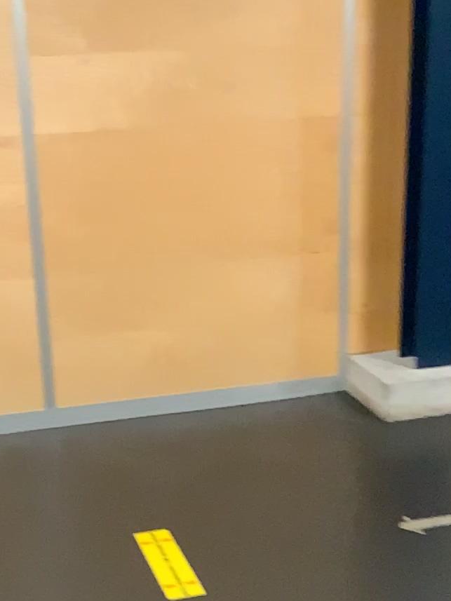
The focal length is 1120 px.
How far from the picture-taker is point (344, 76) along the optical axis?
4062 millimetres

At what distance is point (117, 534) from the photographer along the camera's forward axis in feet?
10.6

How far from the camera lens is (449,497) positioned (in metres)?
3.43

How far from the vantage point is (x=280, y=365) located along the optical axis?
14.1ft

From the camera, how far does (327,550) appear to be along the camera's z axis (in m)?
3.12

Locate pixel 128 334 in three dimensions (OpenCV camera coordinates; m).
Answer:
(-0.36, 0.12, 4.08)

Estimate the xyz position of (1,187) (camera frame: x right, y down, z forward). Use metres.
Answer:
(-0.76, -0.39, 3.82)

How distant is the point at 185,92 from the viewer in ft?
12.9

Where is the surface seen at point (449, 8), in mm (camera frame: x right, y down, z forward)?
(757, -988, 3895)

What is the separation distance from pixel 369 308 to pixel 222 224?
2.27ft

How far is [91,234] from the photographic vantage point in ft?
13.0

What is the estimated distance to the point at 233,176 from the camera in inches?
159

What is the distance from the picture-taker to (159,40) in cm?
386
